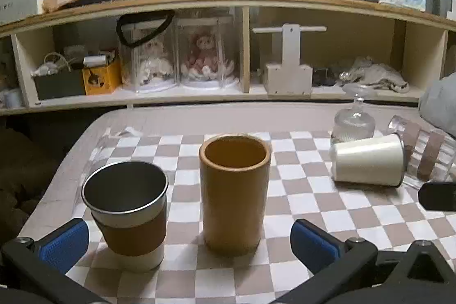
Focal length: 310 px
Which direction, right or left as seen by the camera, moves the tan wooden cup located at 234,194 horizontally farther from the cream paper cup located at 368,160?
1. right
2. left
2
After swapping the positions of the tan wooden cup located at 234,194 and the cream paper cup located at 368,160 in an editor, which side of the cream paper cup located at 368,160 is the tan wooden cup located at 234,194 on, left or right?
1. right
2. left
1
